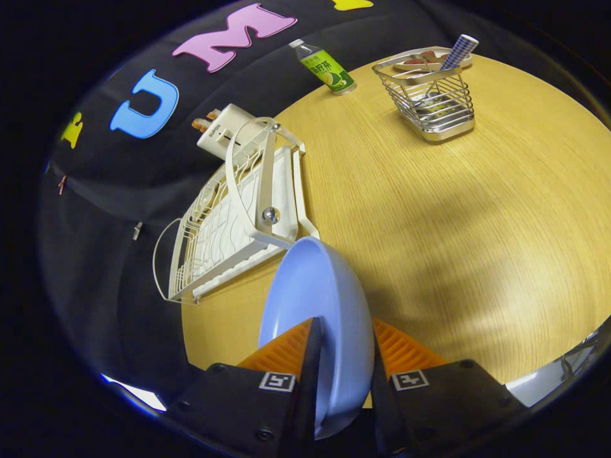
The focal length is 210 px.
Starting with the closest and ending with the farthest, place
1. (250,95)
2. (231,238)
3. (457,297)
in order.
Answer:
(457,297) < (231,238) < (250,95)

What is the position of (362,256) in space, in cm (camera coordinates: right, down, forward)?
(5.5, 3.1, 19.6)

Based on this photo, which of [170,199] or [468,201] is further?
[170,199]

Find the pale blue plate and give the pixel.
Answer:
[319, 305]

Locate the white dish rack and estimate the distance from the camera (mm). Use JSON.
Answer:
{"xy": [231, 216], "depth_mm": 420}

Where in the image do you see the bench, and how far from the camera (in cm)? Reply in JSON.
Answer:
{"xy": [472, 222], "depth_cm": 13.2}

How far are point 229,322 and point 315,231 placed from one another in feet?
0.817

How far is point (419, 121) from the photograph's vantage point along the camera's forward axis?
0.168m

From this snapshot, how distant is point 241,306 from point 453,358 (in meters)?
0.300

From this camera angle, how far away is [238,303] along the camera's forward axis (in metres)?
0.313

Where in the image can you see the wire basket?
(430, 98)

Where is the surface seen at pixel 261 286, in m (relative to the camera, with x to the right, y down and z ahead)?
(-0.065, 0.093, 0.286)

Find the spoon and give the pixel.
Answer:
[450,63]

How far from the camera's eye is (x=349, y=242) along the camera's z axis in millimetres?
214

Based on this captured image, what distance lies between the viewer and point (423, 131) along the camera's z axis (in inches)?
6.86

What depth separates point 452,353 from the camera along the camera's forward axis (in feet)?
0.329

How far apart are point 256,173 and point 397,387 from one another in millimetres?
433

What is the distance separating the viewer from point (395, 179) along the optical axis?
20.5 cm

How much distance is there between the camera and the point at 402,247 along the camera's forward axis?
0.171 meters

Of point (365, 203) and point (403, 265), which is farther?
point (365, 203)

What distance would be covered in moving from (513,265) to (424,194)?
0.374ft

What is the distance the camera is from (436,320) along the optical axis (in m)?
0.123
